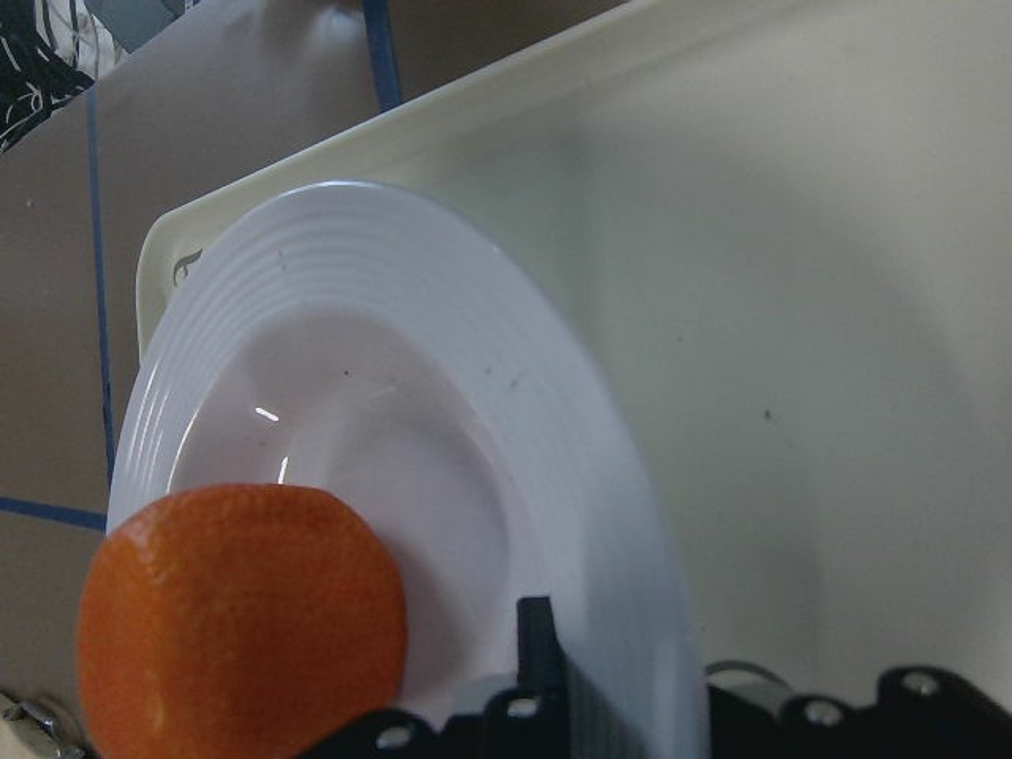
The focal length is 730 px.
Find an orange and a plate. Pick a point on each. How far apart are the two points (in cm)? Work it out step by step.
Orange: at (241, 623), depth ≈ 16.5 cm
Plate: at (356, 348), depth ≈ 17.5 cm
Offset in the image plane ≈ 6.7 cm
Depth offset = 17.5 - 16.5 = 1.0 cm
Straight-line distance = √(offset in the image plane² + depth offset²) = √(6.7² + 1.0²) = 6.8 cm
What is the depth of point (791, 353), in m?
0.160
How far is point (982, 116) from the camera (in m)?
0.136
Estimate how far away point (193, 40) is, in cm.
32.7
